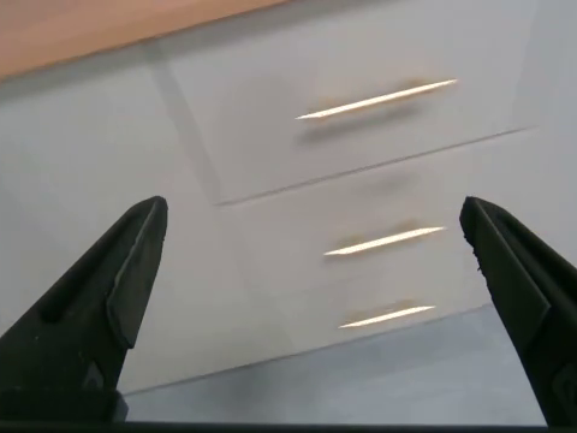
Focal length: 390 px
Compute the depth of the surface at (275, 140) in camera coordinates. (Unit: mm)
411
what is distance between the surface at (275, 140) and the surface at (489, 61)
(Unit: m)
0.229
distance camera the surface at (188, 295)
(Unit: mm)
555
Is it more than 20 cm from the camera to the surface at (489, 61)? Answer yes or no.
Yes
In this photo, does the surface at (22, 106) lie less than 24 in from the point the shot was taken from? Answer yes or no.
Yes
